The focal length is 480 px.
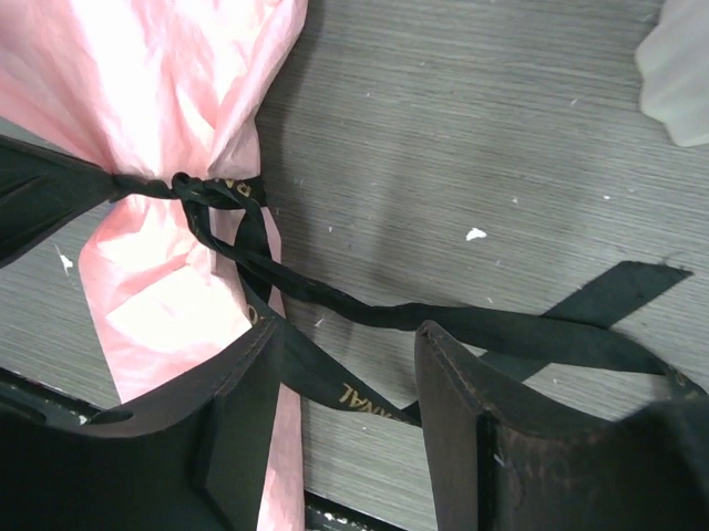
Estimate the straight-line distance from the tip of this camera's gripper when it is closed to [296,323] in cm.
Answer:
15.2

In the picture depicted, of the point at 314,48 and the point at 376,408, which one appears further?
the point at 314,48

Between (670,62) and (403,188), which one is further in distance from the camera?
(403,188)

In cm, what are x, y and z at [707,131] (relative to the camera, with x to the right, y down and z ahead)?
(15.8, -6.0, 21.3)

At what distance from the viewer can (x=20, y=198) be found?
205 millimetres

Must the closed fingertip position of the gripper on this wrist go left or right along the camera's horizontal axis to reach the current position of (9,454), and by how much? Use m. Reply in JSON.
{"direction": "left", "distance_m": 0.025}

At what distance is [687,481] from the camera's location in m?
0.033

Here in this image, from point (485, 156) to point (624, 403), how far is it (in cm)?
15.2

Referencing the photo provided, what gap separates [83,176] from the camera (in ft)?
0.757

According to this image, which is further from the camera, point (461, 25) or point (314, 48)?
point (314, 48)

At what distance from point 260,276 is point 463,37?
16.2 cm

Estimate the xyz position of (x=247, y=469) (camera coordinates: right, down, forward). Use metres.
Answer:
(-0.023, 0.044, 0.102)

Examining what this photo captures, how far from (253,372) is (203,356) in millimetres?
162

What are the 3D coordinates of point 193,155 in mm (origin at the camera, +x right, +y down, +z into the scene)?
(-85, -58, 253)

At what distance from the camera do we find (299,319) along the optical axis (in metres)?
0.296

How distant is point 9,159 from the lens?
19.9cm

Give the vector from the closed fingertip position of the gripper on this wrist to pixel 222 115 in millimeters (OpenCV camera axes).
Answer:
(-62, -94, 88)

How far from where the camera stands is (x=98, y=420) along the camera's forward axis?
74mm

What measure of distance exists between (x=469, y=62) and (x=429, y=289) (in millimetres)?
123

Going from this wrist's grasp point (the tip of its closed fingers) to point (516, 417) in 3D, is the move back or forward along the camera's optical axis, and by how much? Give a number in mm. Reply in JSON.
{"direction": "back", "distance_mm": 77}

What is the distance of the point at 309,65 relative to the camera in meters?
0.272

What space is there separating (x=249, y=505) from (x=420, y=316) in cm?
18.0

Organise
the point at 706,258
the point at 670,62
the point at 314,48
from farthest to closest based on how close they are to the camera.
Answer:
the point at 314,48, the point at 706,258, the point at 670,62

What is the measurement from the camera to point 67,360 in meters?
0.350

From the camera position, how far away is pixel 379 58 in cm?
26.2

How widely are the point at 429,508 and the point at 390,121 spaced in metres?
0.233

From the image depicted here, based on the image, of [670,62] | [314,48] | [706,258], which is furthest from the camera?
[314,48]
